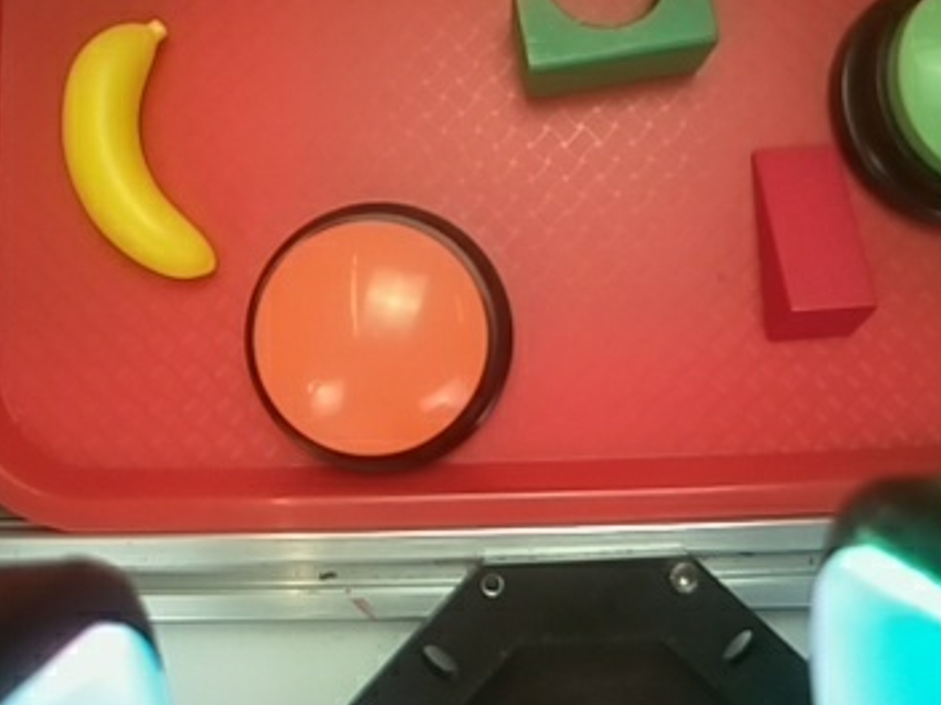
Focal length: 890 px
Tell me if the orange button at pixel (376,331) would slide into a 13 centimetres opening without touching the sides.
Yes
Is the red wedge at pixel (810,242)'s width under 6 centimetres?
Yes
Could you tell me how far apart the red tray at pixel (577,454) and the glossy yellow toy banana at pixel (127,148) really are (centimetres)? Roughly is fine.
Looks like 18 centimetres.
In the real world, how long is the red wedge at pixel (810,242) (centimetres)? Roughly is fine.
I'd guess 6 centimetres.
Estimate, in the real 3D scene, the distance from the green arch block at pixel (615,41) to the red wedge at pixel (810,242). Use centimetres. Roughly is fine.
Somewhere around 9 centimetres.
